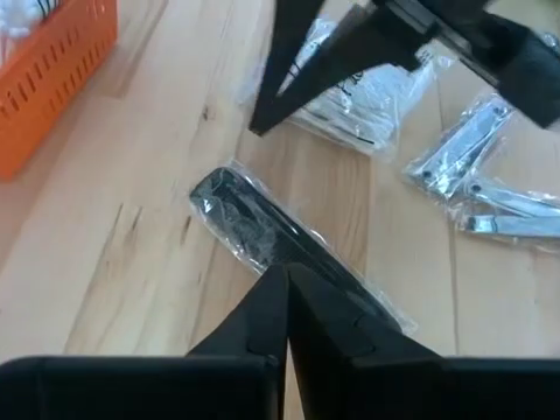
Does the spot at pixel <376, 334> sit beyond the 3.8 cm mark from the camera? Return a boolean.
True
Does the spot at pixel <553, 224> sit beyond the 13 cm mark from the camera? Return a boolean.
True
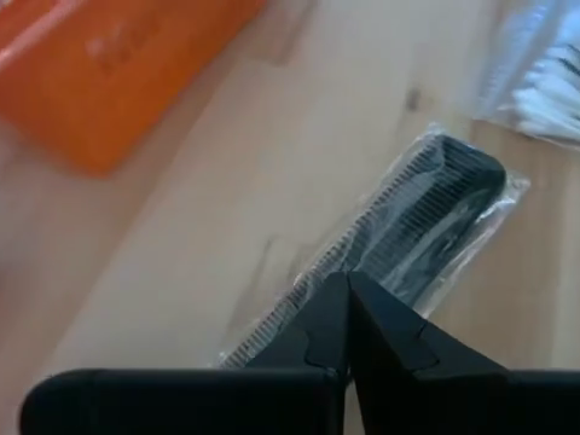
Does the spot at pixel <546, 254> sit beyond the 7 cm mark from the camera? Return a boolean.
True
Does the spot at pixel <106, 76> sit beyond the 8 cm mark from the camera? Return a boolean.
True
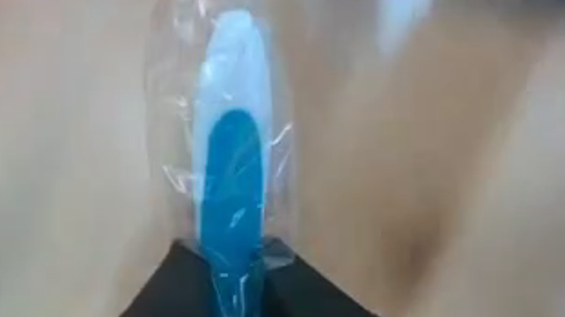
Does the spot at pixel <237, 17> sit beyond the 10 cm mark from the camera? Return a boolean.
True
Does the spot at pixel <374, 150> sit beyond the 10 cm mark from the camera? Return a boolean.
True
